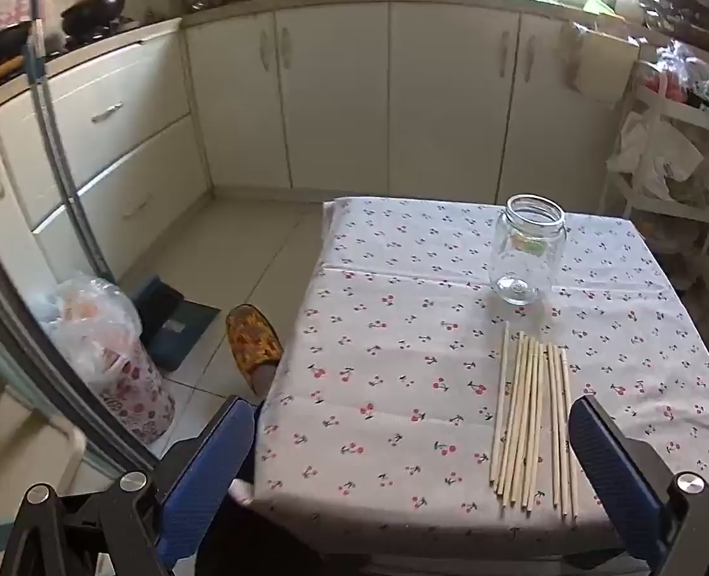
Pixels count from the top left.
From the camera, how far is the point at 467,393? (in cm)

about 36.3 cm

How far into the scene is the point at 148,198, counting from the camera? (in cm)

about 119.1 cm

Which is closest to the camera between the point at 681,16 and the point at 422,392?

the point at 422,392

